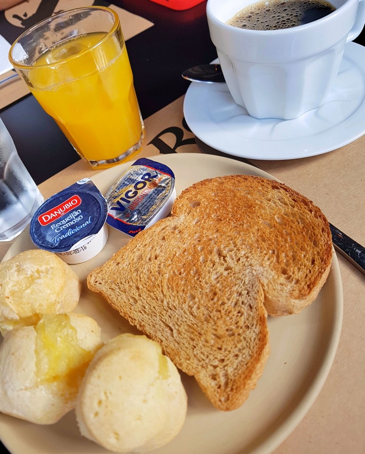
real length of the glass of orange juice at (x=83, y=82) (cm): 10.1
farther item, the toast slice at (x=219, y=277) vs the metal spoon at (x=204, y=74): metal spoon
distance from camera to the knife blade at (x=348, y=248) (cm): 28.6
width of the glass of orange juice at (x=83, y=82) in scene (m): 0.062
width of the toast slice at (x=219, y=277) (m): 0.108
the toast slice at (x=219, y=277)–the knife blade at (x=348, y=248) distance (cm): 6.8
